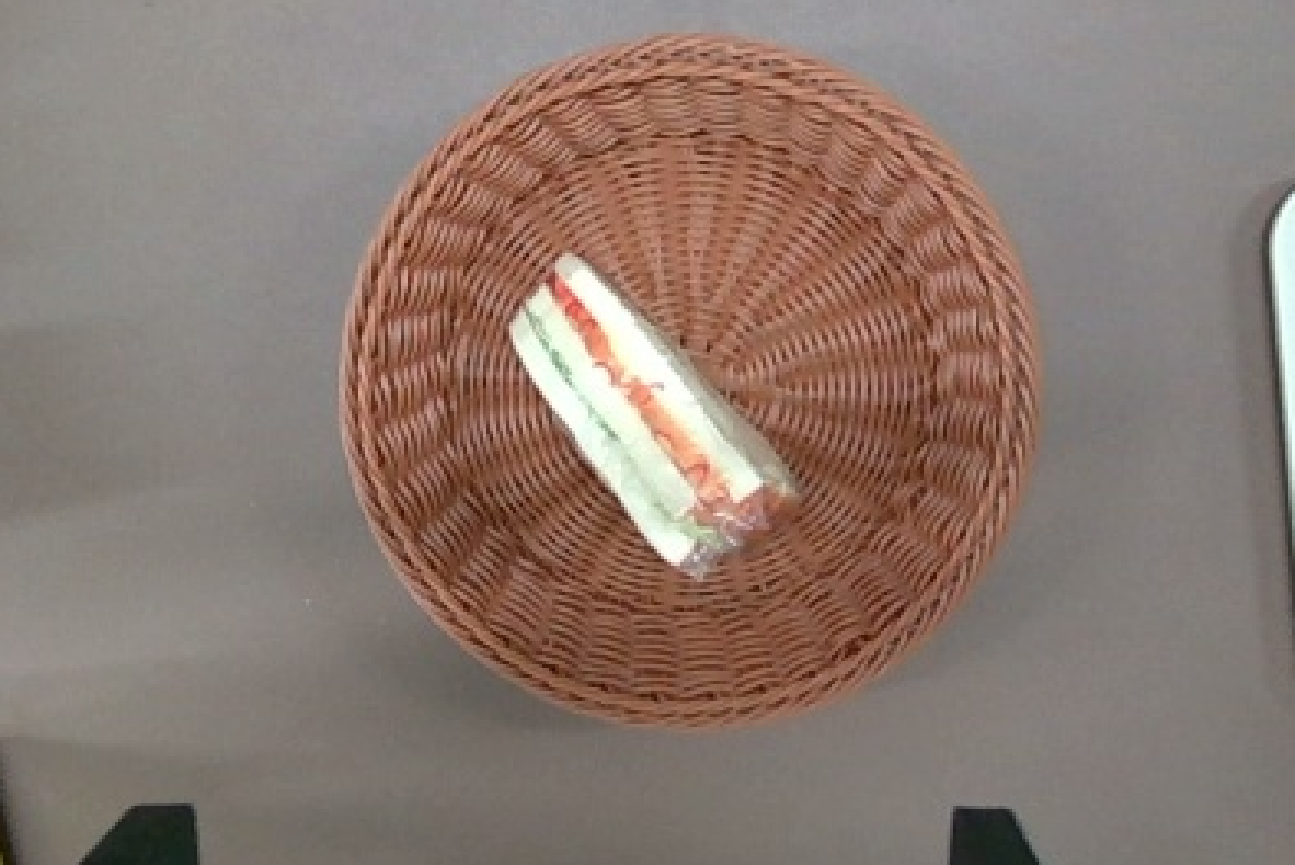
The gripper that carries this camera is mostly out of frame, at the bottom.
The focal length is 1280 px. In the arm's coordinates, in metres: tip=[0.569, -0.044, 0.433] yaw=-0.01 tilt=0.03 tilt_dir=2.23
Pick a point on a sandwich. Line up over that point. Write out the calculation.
Sandwich: pixel (649, 416)
Going straight down, the gripper lands at: (660, 436)
Gap right in the picture ≈ -0.005 m
Gap up in the picture ≈ 0.007 m
Picture right, in the arm's axes = (cos(yaw), sin(yaw)) = (cos(-0.01), sin(-0.01)) = (1.000, -0.010)
Picture up, in the arm's axes = (-sin(yaw), cos(yaw)) = (0.010, 1.000)
Move = gap right × picture right + gap up × picture up = -0.005 × (1.000, -0.010) + 0.007 × (0.010, 1.000) = (-0.005, 0.007) m
New position = tip + move = (0.569, -0.044) + (-0.005, 0.007) = (0.564, -0.037) m
Length of the move = √((-0.005)² + 0.007²) = 0.009 m
Lined up before the move (within 0.02 m)? 0.009 < 0.02, so yes
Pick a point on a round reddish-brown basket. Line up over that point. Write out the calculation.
Round reddish-brown basket: pixel (869, 271)
Going straight down, the gripper lands at: (660, 436)
Gap right in the picture ≈ 0.090 m
Gap up in the picture ≈ 0.059 m
Picture right, in the arm's axes = (cos(yaw), sin(yaw)) = (cos(-0.01), sin(-0.01)) = (1.000, -0.010)
Picture up, in the arm's axes = (-sin(yaw), cos(yaw)) = (0.010, 1.000)
Move = gap right × picture right + gap up × picture up = 0.090 × (1.000, -0.010) + 0.059 × (0.010, 1.000) = (0.091, 0.058) m
New position = tip + move = (0.569, -0.044) + (0.091, 0.058) = (0.660, 0.014) m
Length of the move = √(0.091² + 0.058²) = 0.108 m
Lined up before the move (within 0.02 m)? 0.108 ≥ 0.02, so no
